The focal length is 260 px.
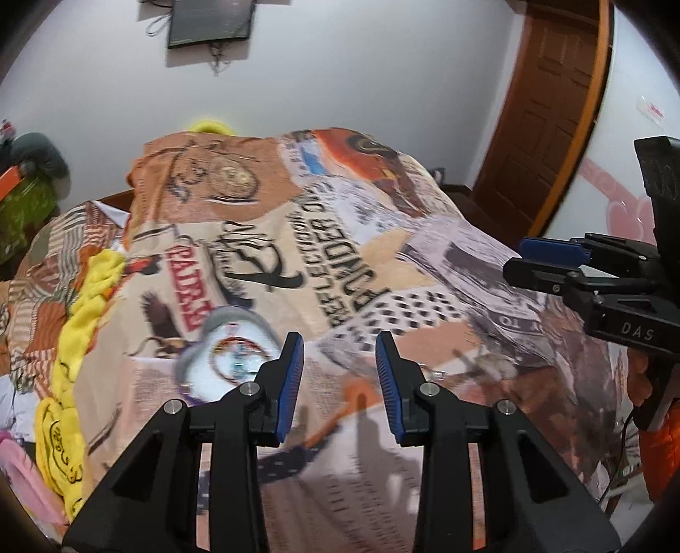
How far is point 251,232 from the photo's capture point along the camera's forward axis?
402 mm

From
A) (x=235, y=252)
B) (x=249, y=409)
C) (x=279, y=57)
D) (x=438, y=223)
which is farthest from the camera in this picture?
(x=279, y=57)

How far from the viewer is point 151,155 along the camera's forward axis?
16.33 inches

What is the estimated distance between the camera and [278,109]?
1151 mm

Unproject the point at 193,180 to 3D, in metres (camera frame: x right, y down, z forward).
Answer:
(-0.299, -0.191, 0.446)

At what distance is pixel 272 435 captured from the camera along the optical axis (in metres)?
0.064

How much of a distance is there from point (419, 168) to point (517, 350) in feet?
2.092

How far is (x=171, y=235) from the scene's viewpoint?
15.68 inches

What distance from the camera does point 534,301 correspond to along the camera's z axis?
0.305 meters

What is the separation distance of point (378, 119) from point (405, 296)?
59.62 inches

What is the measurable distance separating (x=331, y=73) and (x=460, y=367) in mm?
1468

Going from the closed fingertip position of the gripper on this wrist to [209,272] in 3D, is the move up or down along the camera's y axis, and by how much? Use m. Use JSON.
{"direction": "up", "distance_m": 0.037}

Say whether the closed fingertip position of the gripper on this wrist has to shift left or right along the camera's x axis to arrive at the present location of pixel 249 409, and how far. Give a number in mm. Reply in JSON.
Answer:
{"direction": "left", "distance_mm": 28}

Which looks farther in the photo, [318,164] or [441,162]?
[441,162]

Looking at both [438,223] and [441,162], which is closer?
[438,223]

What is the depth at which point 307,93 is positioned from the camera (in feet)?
3.744

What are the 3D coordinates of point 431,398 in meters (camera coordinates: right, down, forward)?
(0.029, 0.040, 0.074)

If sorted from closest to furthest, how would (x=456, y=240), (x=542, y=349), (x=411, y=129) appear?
1. (x=542, y=349)
2. (x=456, y=240)
3. (x=411, y=129)

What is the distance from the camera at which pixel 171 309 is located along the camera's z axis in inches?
9.14

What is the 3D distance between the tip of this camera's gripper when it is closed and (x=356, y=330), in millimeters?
105

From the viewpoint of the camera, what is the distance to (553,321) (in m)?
0.275

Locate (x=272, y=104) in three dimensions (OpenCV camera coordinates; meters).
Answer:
(-0.357, -0.883, 1.118)

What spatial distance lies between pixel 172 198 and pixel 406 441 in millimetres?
527

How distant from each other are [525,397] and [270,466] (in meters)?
0.217

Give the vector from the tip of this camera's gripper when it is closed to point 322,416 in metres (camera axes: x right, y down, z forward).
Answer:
(-0.015, 0.079, 0.057)

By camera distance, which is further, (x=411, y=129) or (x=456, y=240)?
(x=411, y=129)

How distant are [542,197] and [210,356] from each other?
6.659ft
